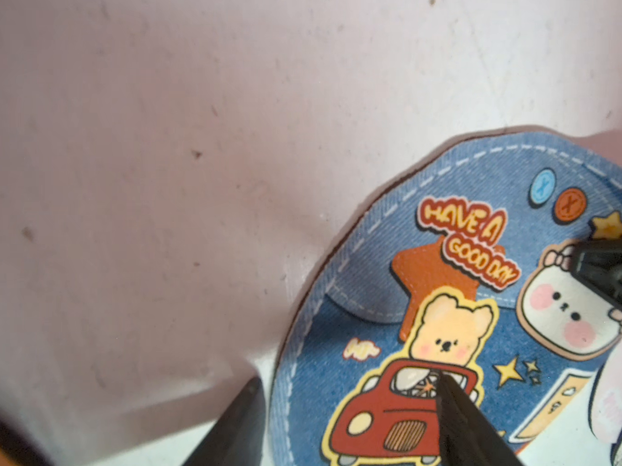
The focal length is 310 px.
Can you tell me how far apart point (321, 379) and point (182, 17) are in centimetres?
9.9

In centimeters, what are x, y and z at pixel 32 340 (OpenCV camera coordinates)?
(-6.0, 2.2, 7.6)

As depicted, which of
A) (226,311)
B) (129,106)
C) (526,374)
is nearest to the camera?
(129,106)

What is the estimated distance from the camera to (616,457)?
0.748 ft

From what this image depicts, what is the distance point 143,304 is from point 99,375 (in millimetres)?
20

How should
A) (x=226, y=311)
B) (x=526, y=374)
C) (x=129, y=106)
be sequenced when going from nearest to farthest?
(x=129, y=106) → (x=226, y=311) → (x=526, y=374)

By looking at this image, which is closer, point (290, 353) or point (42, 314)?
point (42, 314)

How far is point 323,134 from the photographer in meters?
0.08

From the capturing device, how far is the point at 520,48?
8.3cm

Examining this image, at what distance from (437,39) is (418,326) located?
8.6 centimetres

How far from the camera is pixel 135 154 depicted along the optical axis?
0.224 feet

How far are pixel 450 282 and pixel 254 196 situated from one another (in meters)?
0.07

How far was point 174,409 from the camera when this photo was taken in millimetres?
93

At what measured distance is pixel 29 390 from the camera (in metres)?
0.08

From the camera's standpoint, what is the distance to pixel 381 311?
0.10 meters

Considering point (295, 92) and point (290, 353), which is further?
point (290, 353)

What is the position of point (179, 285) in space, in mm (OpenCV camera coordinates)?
(-32, 12, 81)

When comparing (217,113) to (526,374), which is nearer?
(217,113)

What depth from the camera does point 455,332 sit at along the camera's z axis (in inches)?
4.54

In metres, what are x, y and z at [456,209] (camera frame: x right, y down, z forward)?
(0.048, -0.007, 0.095)

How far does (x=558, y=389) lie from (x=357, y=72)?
18.8 centimetres

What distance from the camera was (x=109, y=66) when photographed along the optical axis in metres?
0.06

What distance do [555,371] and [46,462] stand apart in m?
0.20
